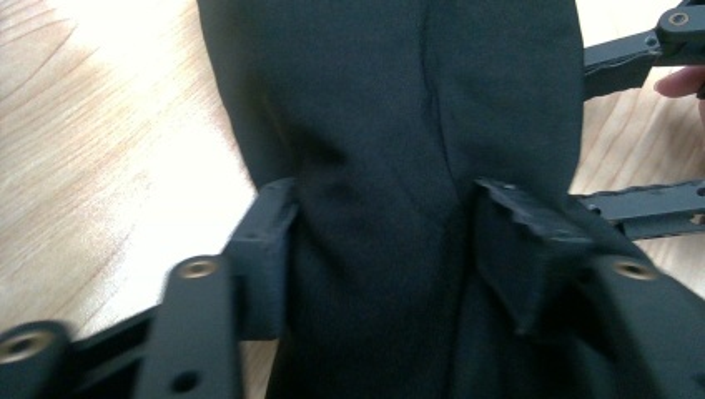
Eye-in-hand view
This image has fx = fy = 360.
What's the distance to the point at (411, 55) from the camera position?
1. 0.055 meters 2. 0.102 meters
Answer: 2
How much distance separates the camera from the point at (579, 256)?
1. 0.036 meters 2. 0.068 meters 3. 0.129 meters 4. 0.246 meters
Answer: 2
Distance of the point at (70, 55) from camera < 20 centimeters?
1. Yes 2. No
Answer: 1
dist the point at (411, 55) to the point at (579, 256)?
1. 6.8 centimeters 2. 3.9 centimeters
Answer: 1
